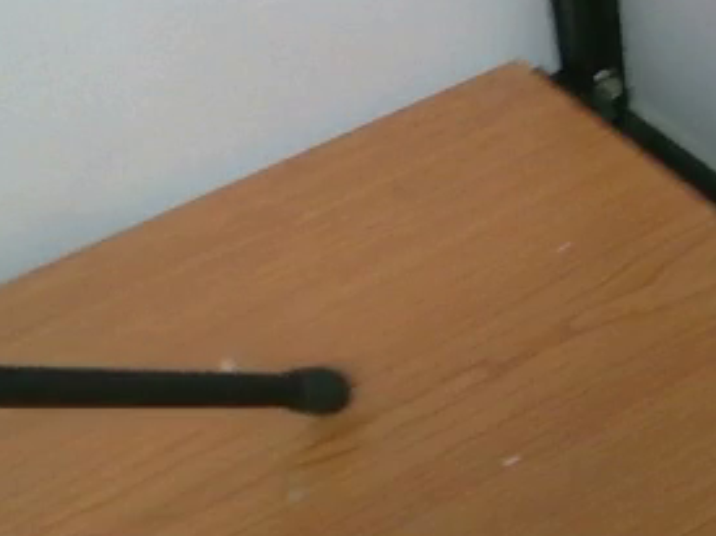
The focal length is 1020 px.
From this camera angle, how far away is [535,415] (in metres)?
0.366

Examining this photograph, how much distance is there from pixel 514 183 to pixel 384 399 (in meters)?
0.135

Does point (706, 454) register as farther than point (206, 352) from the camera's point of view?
No

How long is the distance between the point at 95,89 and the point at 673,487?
314 mm

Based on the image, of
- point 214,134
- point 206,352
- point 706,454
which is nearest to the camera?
point 706,454

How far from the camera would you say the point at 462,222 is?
45.9 centimetres

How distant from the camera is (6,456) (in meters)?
0.417

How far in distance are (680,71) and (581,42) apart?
0.193ft

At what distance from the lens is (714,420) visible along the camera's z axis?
1.132 ft

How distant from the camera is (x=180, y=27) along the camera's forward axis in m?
0.480

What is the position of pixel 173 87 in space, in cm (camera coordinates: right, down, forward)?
(-9.1, -8.9, 49.5)

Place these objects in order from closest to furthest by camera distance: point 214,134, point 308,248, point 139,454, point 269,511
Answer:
point 269,511, point 139,454, point 308,248, point 214,134

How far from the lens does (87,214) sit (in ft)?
1.689

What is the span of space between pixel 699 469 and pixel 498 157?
0.201 meters

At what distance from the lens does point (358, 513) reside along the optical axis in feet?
1.161

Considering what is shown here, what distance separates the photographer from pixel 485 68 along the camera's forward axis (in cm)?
55.4

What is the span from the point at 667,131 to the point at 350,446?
270 millimetres

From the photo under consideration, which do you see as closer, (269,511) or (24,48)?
(269,511)

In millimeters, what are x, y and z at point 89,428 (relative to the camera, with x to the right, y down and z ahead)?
(-109, 65, 418)

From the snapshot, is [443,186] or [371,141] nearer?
[443,186]

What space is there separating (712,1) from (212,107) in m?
0.243

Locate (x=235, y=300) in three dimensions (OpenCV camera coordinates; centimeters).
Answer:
(-5.5, 1.4, 45.8)

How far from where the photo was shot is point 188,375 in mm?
345
